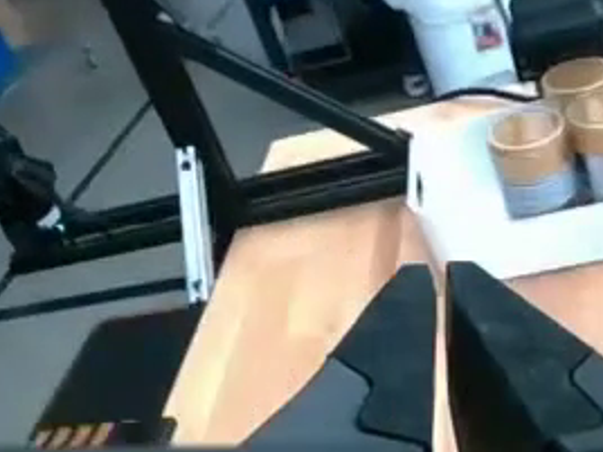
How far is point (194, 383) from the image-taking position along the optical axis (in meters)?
0.606

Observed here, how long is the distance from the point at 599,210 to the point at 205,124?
1.258 ft

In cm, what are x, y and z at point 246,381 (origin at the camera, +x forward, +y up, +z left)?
(58.6, -12.0, 4.2)

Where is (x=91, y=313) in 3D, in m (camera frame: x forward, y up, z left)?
(2.486, -0.282, 0.685)

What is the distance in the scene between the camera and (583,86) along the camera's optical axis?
541mm

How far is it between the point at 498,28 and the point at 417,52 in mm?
572

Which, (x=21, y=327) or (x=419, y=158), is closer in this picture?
(x=419, y=158)

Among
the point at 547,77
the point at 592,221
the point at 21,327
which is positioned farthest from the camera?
the point at 21,327

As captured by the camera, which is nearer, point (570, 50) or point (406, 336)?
point (406, 336)

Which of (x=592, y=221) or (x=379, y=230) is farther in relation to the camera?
(x=379, y=230)

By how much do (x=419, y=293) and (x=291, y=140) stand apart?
2.752 feet

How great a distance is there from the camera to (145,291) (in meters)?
2.484

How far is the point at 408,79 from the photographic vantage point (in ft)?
9.556

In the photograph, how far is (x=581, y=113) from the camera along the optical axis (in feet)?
1.691

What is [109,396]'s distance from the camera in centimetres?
206.5

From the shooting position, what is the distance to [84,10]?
5.530 m

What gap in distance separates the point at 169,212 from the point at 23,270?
19.1cm

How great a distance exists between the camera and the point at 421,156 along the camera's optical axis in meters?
0.639

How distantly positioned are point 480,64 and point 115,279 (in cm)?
145.9

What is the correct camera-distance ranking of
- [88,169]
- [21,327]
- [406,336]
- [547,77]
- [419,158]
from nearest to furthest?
1. [406,336]
2. [547,77]
3. [419,158]
4. [21,327]
5. [88,169]

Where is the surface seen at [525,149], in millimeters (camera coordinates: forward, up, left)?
(503, 55, -159)

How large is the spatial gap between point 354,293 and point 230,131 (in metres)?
2.672

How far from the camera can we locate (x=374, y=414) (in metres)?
0.063
